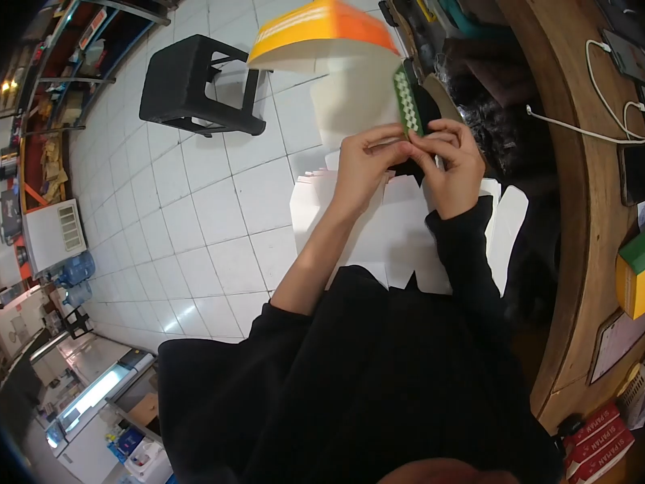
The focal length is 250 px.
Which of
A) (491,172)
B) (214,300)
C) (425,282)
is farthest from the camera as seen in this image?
(214,300)

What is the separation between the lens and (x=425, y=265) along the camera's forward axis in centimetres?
33.9

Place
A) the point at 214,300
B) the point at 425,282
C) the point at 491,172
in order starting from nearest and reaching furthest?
the point at 425,282, the point at 491,172, the point at 214,300

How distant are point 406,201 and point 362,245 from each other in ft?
0.31

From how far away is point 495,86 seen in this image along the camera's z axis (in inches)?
18.08

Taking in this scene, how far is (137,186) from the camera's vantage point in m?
1.29

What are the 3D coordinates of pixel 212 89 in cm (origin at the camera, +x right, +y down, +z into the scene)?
(-55.7, -75.5, 96.7)

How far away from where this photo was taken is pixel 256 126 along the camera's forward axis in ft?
3.18

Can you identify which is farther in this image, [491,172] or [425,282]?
[491,172]

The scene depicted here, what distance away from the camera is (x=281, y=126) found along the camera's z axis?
980 millimetres

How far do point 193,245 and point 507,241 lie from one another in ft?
4.67

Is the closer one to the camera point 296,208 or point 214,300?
point 296,208

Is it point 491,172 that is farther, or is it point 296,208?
point 491,172

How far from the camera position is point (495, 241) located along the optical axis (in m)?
0.27

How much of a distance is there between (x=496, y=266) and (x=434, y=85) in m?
0.48

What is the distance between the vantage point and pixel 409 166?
290mm

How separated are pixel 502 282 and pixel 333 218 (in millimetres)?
256

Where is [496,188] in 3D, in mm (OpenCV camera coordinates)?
(209, -66, 239)

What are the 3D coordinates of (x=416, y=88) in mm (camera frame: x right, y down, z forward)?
(323, -544, 703)

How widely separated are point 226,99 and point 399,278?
1.12 metres

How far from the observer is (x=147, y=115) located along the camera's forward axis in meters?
0.61

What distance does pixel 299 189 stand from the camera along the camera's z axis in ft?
1.14

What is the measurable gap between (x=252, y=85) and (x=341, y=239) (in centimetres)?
87.0
